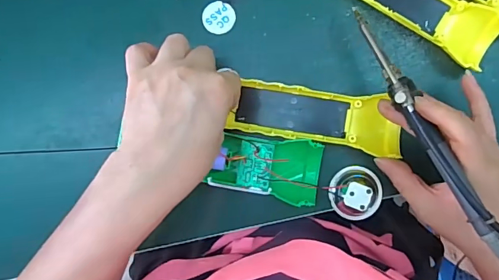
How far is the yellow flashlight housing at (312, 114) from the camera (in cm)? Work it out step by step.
Opposite edges: (239, 101), (400, 132)
Real size ≈ 13.4 cm
Size in the image = √((400 - 239)² + (132 - 101)²) = 164 px
Focal length ≈ 440 px
Depth = focal length · real size / size in the image = 440 · 13.4 / 164 = 36.0 cm
